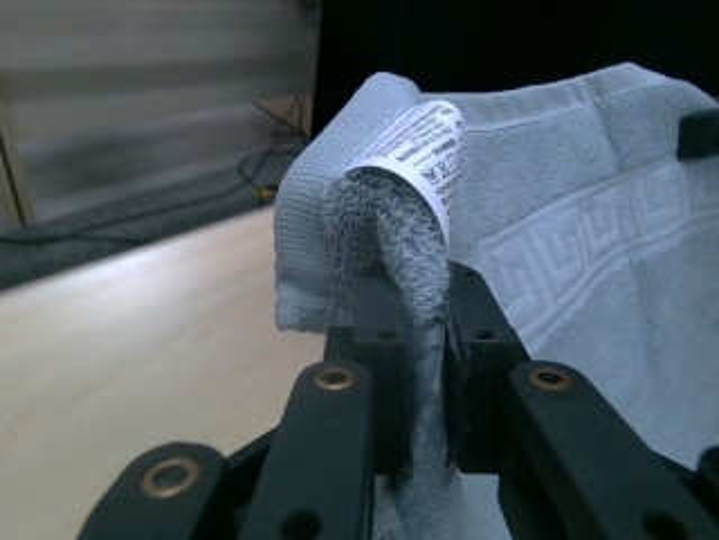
**Question:** Order the care label at pixel (430, 158) and the spot at (192, 210) by distance to the camera: which is closest?
**Answer:** The care label at pixel (430, 158), it seems.

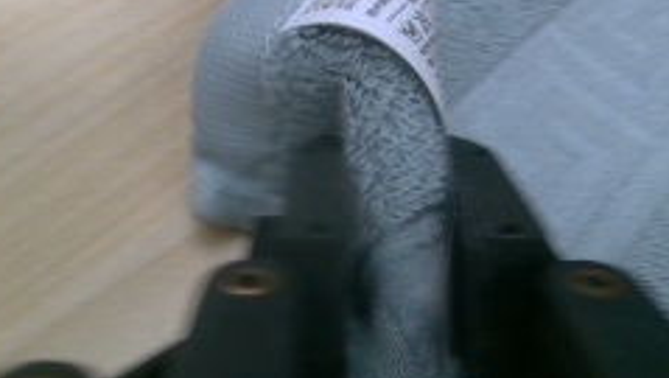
**Question:** Order the spot at (496, 43) and the spot at (384, 264) by distance to the camera: which is closest?
**Answer:** The spot at (384, 264), it seems.

